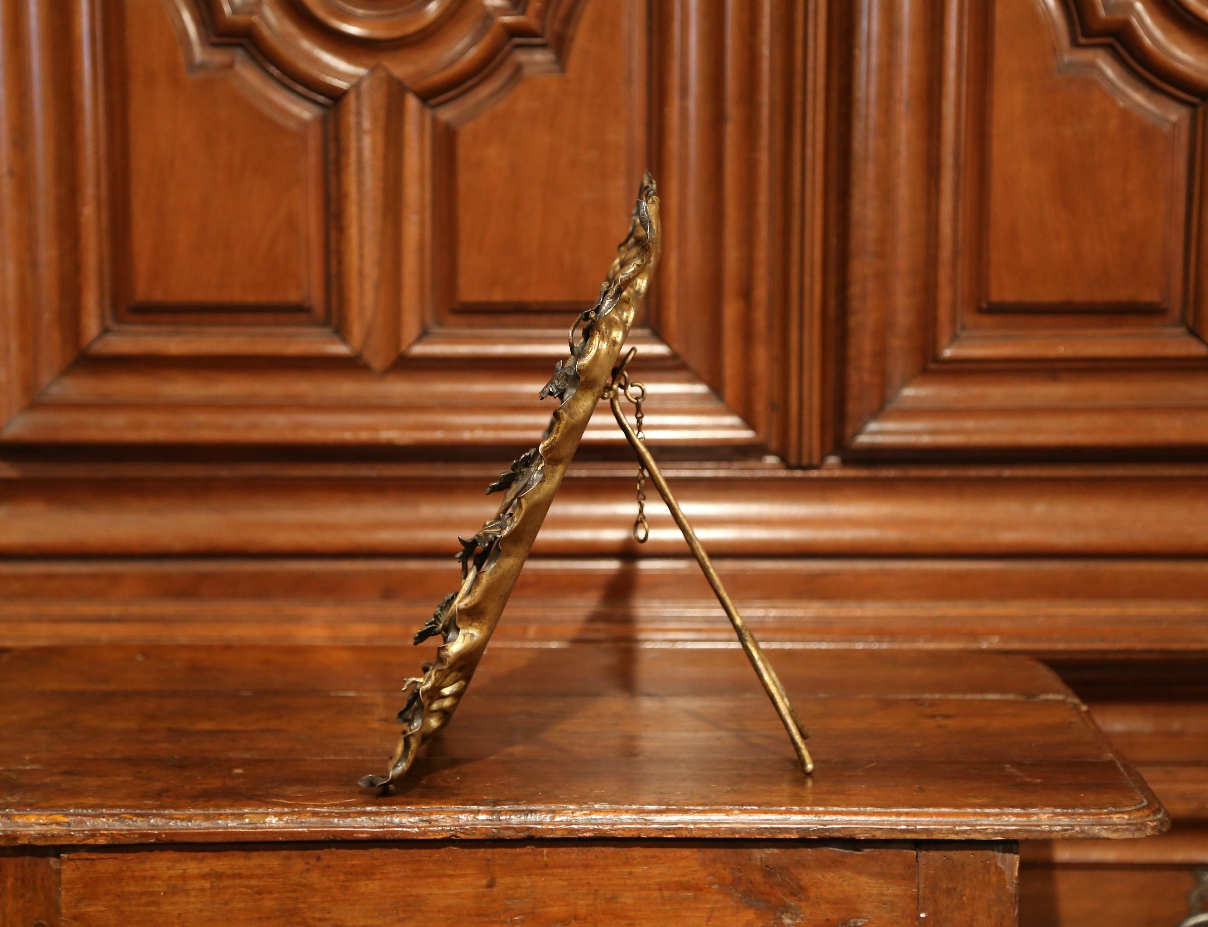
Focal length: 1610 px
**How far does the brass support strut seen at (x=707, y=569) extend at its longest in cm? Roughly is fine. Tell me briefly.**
Roughly 22 cm.

